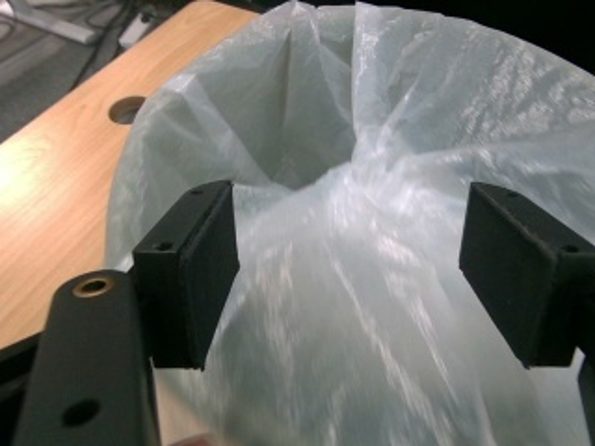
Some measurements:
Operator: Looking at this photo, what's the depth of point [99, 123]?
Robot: Somewhere near 0.463 metres.
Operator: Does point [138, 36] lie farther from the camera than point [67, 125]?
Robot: yes
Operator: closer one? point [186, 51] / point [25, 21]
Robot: That would be point [186, 51].
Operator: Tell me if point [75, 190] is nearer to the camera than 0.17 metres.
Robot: no
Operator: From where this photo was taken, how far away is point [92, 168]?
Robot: 0.425 metres from the camera.
